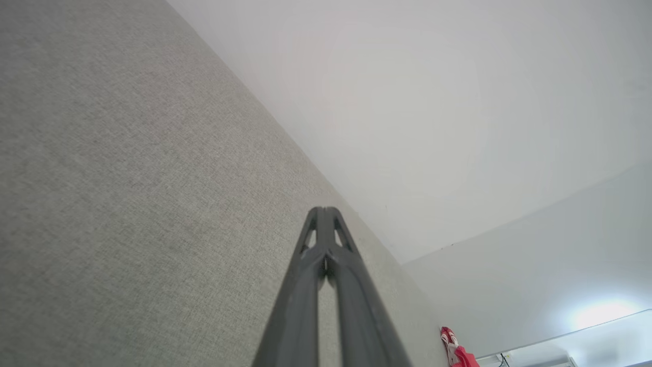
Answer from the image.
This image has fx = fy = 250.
**Which of these two is further from the camera: the point at <157, 24>, the point at <153, 152>?**
the point at <157, 24>

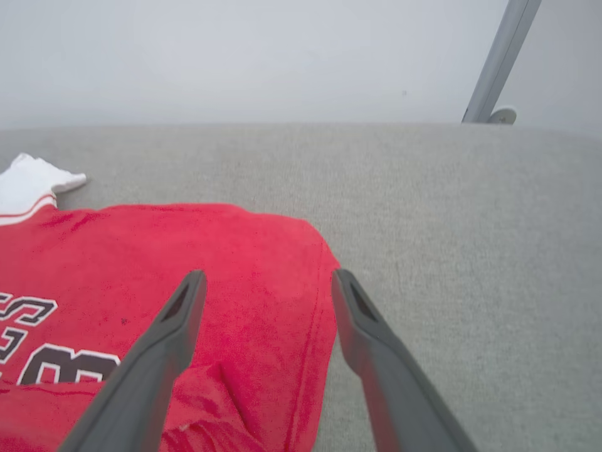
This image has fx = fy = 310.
**Which of these two is further from the camera: the point at <357, 69>, the point at <15, 299>?**
the point at <357, 69>

